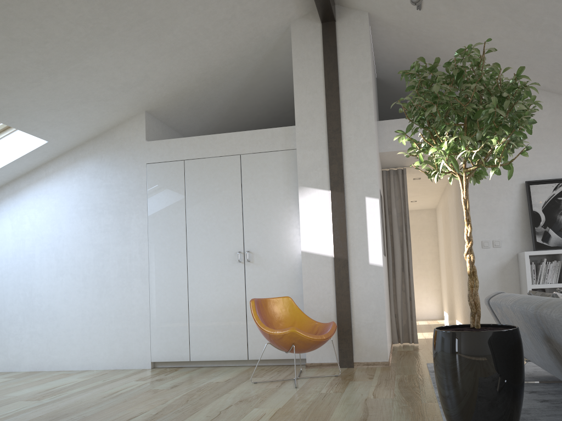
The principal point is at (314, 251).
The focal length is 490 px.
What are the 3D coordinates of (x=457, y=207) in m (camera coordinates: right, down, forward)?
(1.91, -0.58, 6.51)

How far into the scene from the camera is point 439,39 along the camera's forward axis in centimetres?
497

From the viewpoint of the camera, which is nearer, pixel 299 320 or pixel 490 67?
pixel 490 67

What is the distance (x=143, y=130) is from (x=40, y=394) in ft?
9.54

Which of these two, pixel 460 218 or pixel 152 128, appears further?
pixel 460 218

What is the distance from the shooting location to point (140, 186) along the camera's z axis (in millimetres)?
5395

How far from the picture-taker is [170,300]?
5.25 metres

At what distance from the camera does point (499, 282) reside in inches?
208

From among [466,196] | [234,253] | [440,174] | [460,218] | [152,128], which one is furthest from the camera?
[460,218]

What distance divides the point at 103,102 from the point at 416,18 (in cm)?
325

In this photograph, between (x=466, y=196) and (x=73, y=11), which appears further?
(x=73, y=11)

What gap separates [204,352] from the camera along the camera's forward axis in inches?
203

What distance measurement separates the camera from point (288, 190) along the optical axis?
509 centimetres

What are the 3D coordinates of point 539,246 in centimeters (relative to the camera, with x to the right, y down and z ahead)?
(236, -5, 510)

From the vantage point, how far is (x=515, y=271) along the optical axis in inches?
207

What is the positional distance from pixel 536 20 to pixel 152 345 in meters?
4.83

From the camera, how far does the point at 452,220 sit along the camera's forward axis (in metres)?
7.21

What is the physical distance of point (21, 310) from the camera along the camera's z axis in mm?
5536

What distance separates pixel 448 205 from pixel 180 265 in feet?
14.3

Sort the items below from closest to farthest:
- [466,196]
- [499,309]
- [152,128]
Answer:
[466,196]
[499,309]
[152,128]

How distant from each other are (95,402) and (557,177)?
496 centimetres

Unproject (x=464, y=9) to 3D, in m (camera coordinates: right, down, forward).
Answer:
(1.33, -2.15, 4.33)

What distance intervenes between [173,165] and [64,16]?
1861 mm
